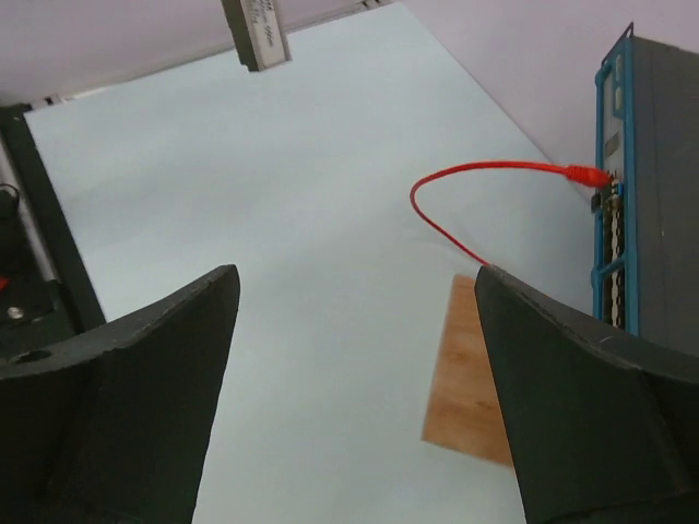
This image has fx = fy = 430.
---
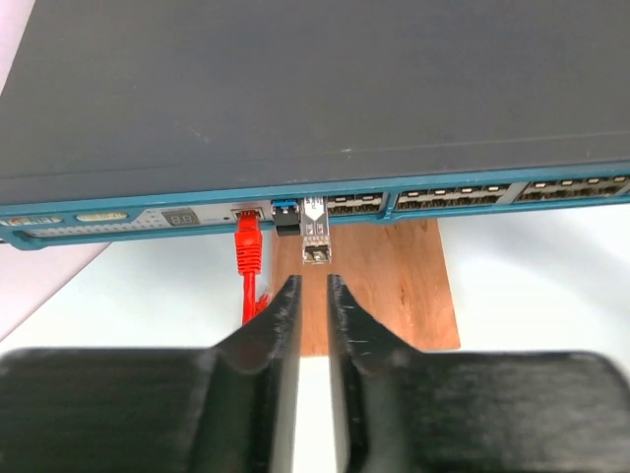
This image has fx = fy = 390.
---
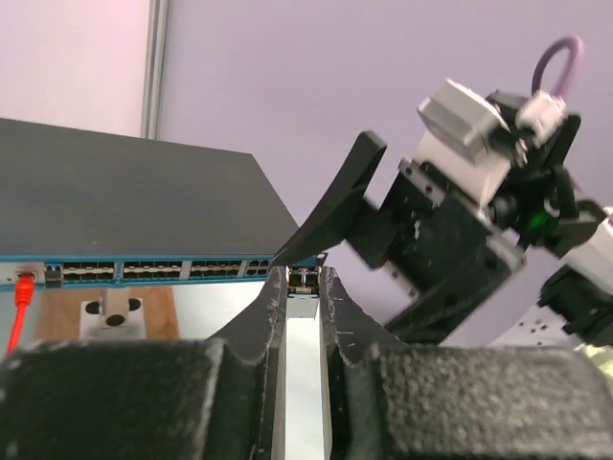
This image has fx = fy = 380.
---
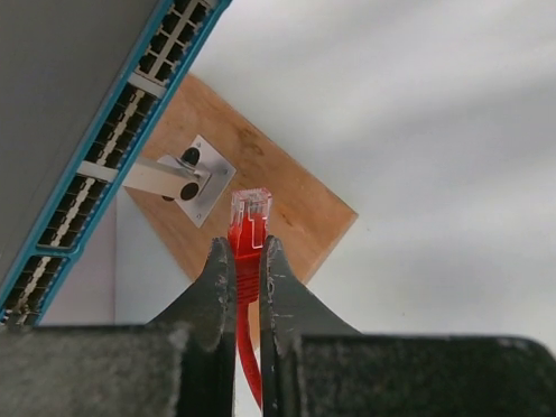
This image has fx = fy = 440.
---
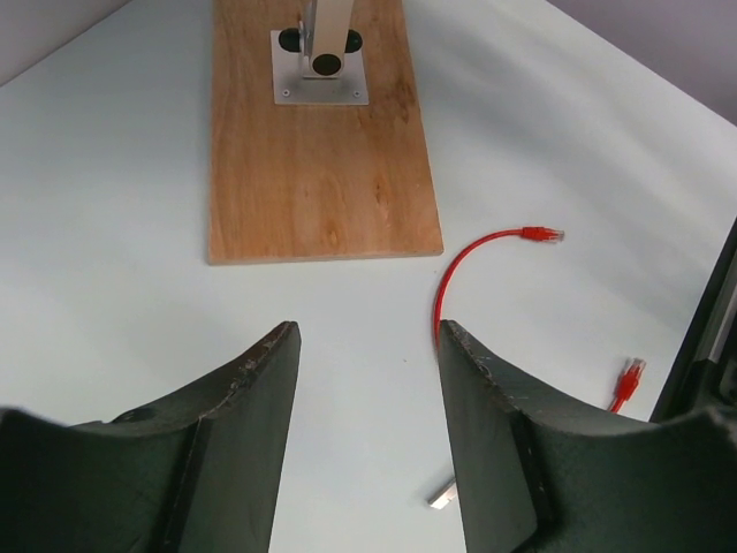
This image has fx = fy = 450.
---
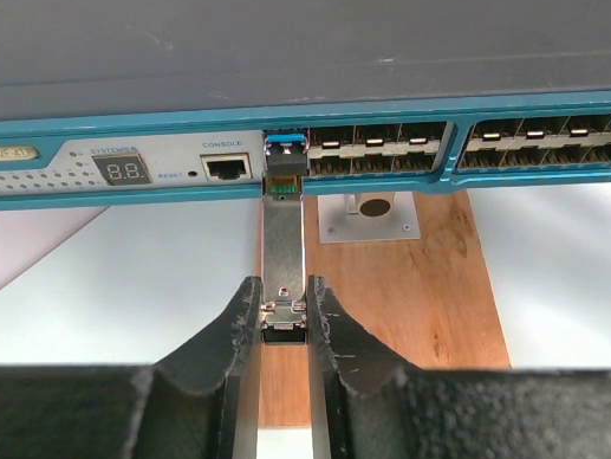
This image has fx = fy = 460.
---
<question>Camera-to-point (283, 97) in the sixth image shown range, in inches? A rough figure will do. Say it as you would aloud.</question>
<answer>six inches</answer>
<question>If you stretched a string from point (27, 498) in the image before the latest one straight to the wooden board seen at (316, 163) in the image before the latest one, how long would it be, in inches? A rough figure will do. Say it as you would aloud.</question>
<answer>seventeen inches</answer>
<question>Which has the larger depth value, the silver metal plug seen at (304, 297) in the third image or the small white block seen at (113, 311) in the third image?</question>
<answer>the small white block</answer>
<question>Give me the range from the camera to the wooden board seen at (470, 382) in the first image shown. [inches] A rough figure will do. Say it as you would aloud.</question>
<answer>twenty-one inches</answer>
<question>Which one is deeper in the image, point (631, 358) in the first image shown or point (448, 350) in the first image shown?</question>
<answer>point (448, 350) in the first image shown</answer>
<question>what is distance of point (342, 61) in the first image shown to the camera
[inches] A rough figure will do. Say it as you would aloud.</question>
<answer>thirty-three inches</answer>
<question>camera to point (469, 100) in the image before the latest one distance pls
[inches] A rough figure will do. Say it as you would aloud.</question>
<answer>twenty-one inches</answer>
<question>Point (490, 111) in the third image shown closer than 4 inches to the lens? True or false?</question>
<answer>false</answer>
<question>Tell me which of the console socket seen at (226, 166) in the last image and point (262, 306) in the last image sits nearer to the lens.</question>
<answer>point (262, 306) in the last image</answer>
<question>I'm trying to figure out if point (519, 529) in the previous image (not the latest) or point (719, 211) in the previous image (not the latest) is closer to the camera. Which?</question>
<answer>point (519, 529) in the previous image (not the latest)</answer>
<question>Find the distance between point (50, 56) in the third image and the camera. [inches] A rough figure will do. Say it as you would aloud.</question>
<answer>twenty-four inches</answer>
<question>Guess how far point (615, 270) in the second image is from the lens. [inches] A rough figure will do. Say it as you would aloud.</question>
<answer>nineteen inches</answer>
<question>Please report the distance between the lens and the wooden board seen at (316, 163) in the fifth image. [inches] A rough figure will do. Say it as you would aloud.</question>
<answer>eighteen inches</answer>
